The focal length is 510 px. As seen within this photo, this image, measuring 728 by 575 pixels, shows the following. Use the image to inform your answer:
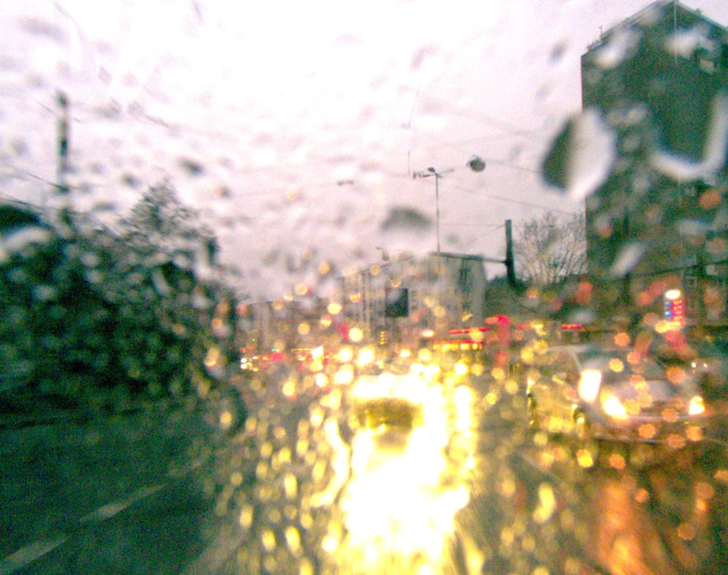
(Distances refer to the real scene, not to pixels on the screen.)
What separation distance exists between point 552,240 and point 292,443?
51.7 metres

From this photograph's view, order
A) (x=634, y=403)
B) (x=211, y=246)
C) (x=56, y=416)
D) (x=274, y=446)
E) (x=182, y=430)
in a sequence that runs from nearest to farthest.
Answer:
(x=634, y=403) < (x=274, y=446) < (x=182, y=430) < (x=56, y=416) < (x=211, y=246)

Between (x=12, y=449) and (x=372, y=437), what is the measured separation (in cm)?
764

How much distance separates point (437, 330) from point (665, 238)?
42.2m

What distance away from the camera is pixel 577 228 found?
50.6 m

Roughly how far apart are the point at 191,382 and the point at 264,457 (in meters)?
14.8

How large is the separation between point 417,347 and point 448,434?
406 inches

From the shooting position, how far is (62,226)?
17159mm

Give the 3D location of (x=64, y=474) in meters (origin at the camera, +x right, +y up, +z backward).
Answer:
(-4.43, -2.75, -7.21)

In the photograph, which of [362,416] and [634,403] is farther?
[362,416]

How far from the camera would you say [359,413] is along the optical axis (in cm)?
1312

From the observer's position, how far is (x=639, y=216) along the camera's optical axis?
67.1 metres

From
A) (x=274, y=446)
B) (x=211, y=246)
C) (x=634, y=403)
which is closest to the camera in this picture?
(x=634, y=403)

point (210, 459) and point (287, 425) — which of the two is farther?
point (287, 425)

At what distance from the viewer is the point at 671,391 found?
7.49 metres

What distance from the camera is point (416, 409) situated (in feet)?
41.3

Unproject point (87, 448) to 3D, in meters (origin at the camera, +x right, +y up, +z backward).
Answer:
(-5.22, -3.03, -9.29)

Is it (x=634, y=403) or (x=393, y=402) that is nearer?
(x=634, y=403)

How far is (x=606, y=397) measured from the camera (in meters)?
7.89

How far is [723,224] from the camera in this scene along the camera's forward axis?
67334 millimetres

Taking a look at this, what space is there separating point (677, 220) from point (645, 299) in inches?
387

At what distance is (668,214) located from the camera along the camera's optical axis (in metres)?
63.8

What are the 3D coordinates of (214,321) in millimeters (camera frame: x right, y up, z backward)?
(-6383, -1492, -21638)
